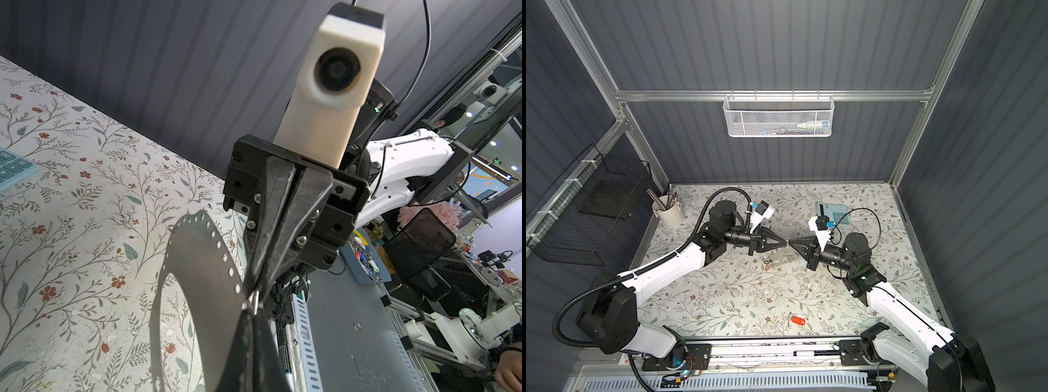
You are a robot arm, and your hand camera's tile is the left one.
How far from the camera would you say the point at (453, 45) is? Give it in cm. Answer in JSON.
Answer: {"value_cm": 55}
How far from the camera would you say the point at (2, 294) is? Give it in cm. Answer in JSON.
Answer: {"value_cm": 23}
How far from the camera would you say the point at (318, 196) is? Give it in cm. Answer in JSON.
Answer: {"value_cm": 13}
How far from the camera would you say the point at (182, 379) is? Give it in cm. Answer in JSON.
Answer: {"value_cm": 28}
